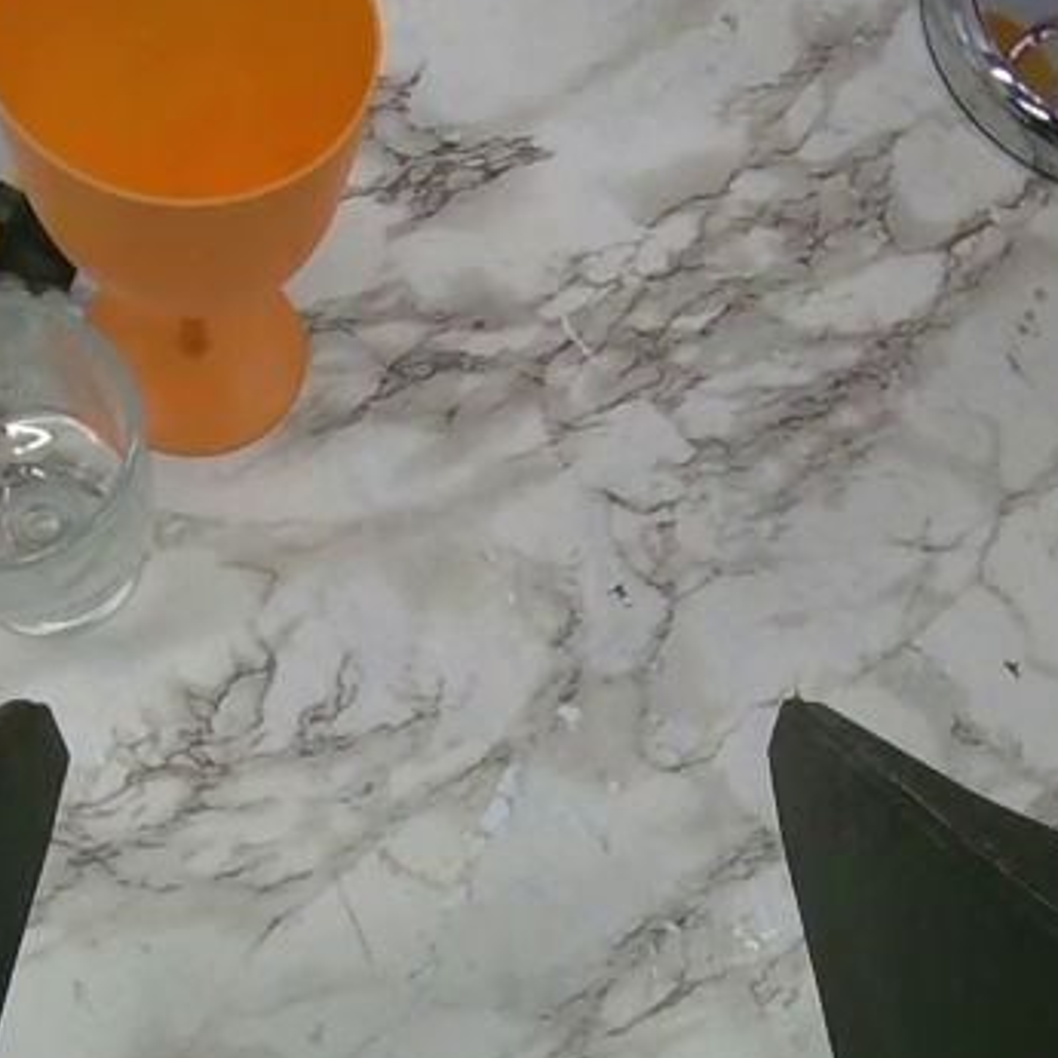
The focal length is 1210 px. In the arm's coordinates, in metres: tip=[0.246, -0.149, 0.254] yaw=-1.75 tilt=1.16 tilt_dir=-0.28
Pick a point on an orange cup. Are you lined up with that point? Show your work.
Orange cup: at (170, 16)
Going straight down, the gripper lands at: (286, 842)
Offset right in the image ≈ -0.044 m
Offset up in the image ≈ 0.186 m
Image right, in the arm's axes = (cos(yaw), sin(yaw)) = (cos(-1.75), sin(-1.75)) = (-0.178, -0.984)
Image up, in the arm's axes = (-sin(yaw), cos(yaw)) = (0.984, -0.178)
Move = offset right · image right + offset up · image up = -0.044 · (-0.178, -0.984) + 0.186 · (0.984, -0.178) = (0.191, 0.010) m
Goal = tip + move = (0.246, -0.149) + (0.191, 0.010) = (0.437, -0.139) m
Length of the move = √(0.191² + 0.010²) = 0.191 m
Lined up (within 0.02 m)? 0.191 ≥ 0.02, so no
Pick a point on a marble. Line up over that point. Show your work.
Marble: at (728, 394)
Going straight down, the gripper lands at: (286, 842)
Offset right in the image ≈ 0.155 m
Offset up in the image ≈ 0.163 m
Image right, in the arm's axes = (cos(yaw), sin(yaw)) = (cos(-1.75), sin(-1.75)) = (-0.178, -0.984)
Image up, in the arm's axes = (-sin(yaw), cos(yaw)) = (0.984, -0.178)
Move = offset right · image right + offset up · image up = 0.155 · (-0.178, -0.984) + 0.163 · (0.984, -0.178) = (0.133, -0.182) m
Goal = tip + move = (0.246, -0.149) + (0.133, -0.182) = (0.379, -0.331) m
Length of the move = √(0.133² + (-0.182)²) = 0.225 m
Lined up already (within 0.02 m)? 0.225 ≥ 0.02, so no
